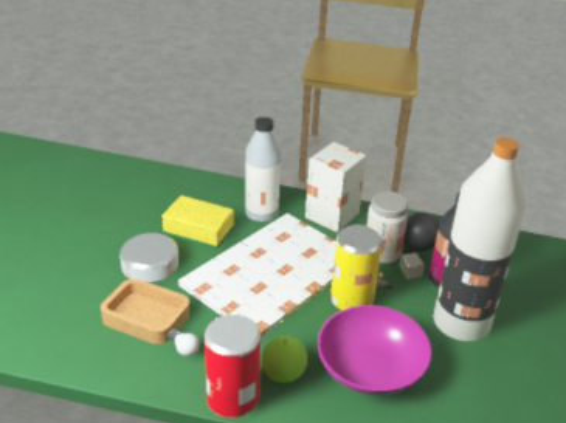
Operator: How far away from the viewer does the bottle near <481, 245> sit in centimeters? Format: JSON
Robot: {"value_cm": 91.1}
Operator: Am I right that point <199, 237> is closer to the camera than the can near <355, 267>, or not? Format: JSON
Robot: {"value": false}
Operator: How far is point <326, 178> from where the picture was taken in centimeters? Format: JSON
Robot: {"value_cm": 116.9}
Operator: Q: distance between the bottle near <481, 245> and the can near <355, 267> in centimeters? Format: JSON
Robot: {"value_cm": 18.3}
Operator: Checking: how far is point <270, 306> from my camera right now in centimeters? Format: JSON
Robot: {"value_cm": 104.9}
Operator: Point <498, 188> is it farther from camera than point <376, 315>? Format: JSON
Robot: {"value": false}
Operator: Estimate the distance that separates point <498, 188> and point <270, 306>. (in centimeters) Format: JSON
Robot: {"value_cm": 37.9}
